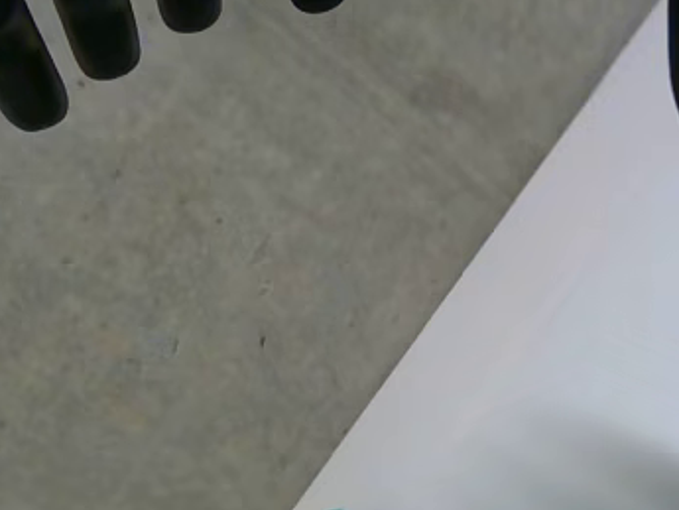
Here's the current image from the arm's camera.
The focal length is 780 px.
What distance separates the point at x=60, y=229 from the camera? That's 55.7 centimetres.
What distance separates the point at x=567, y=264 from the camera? That's 48.5 centimetres.
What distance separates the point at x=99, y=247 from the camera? That's 56.4 centimetres.
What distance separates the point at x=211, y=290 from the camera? That's 58.5 centimetres.
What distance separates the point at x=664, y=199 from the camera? That's 43.8 centimetres.
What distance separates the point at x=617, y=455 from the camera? That's 33.0 centimetres.
